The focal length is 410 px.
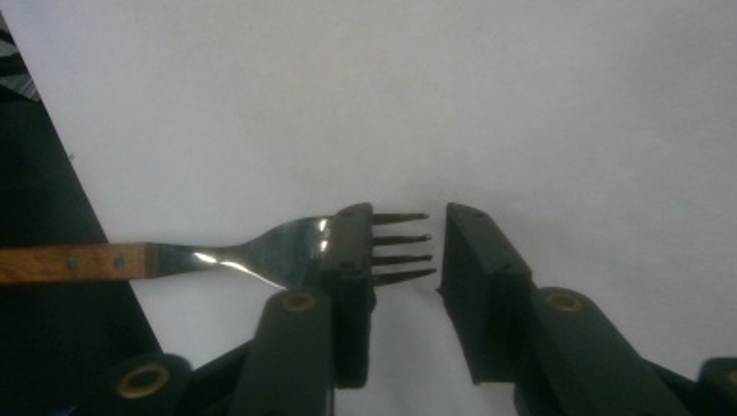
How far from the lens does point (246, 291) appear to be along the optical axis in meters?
0.141

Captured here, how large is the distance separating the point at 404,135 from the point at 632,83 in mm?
64

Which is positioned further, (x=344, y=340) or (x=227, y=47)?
(x=227, y=47)

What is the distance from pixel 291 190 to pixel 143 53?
9.5 centimetres

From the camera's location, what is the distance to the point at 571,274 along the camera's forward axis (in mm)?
108

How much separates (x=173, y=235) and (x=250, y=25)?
3.32 inches

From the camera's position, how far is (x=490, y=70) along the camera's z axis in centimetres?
12.1

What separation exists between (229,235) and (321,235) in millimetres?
41

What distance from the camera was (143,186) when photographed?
0.532ft

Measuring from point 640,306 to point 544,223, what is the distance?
3.1cm

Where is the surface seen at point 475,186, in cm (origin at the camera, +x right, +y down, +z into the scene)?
(3.1, -0.6, 11.9)

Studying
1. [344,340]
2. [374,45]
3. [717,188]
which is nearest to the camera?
[344,340]

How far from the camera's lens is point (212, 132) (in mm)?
153

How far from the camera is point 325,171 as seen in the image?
13.6 centimetres

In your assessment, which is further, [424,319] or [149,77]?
[149,77]

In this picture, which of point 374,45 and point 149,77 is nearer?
point 374,45

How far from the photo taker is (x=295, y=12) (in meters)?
0.147

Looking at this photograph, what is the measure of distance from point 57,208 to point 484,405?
236 millimetres

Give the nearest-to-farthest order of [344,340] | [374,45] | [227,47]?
[344,340]
[374,45]
[227,47]

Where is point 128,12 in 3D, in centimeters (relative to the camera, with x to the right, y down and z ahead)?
(-10.4, -8.5, 17.6)

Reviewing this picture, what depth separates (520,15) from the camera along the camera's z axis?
4.71 inches

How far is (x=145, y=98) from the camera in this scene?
16.7 centimetres

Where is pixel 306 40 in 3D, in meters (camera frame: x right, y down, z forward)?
(-0.022, -0.059, 0.144)
